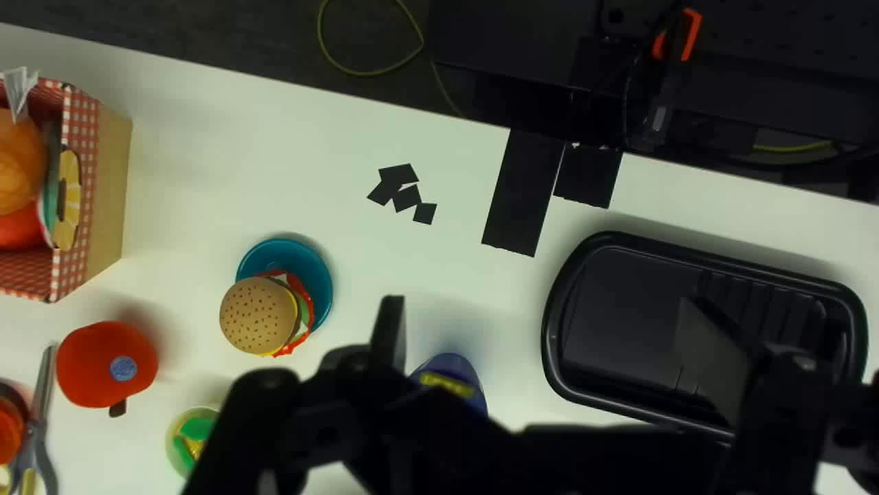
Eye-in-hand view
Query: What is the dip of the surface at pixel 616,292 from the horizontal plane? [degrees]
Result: 0 deg
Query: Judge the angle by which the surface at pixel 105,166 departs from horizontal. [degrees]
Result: 74 deg
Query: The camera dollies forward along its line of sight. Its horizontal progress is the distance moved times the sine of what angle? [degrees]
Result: 10 deg
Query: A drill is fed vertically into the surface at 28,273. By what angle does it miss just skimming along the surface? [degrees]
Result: 14 deg
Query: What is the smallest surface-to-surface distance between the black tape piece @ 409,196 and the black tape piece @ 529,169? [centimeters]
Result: 7 centimetres
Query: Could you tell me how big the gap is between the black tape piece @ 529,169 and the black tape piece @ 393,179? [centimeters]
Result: 7 centimetres
